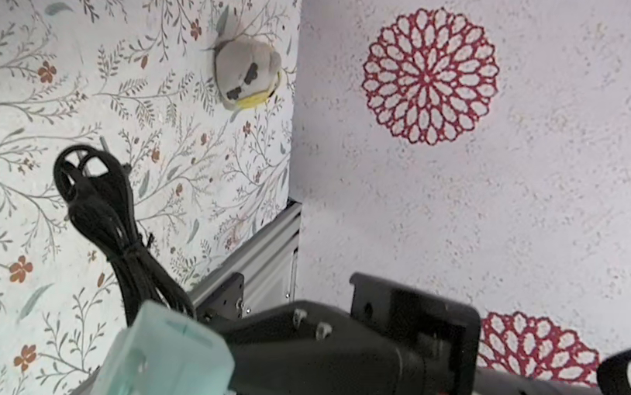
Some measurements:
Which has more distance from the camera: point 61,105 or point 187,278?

point 187,278

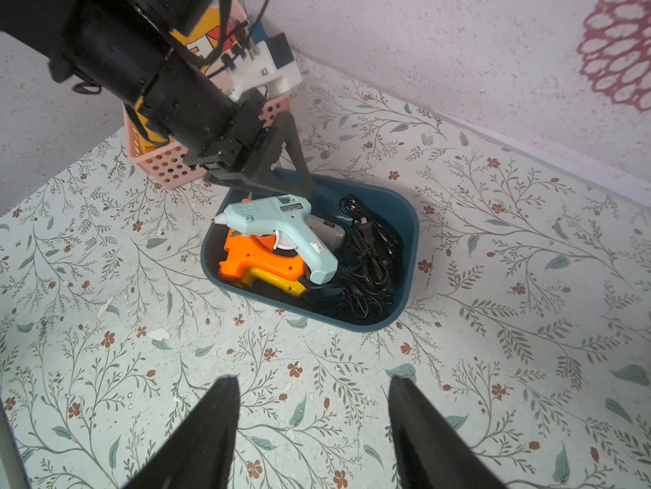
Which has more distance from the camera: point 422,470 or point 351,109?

point 351,109

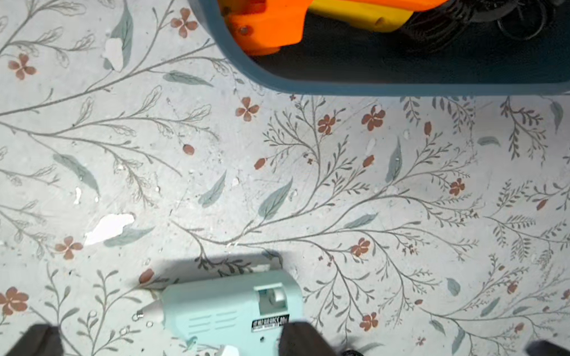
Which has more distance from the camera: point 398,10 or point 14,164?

point 398,10

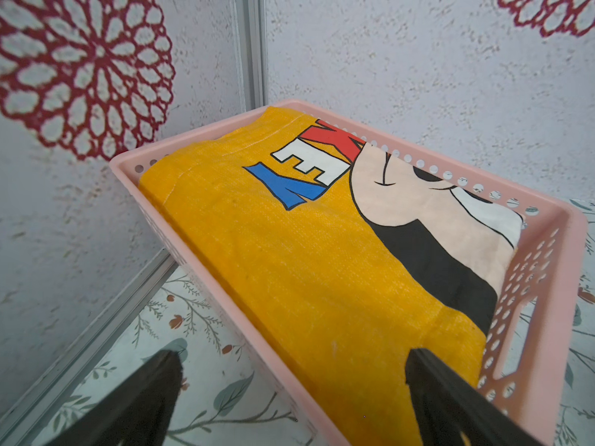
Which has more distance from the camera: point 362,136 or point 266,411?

point 362,136

